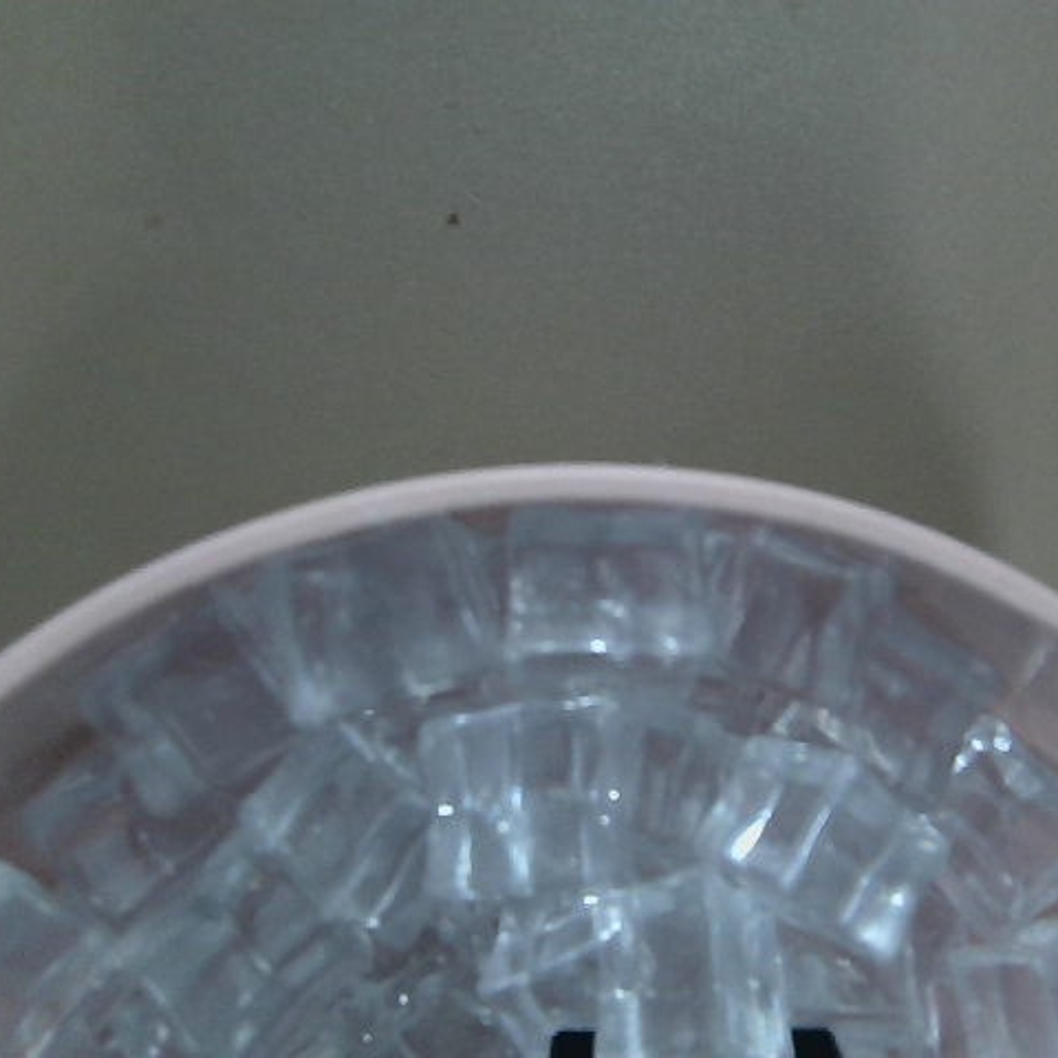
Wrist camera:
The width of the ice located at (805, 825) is 3.6 centimeters.
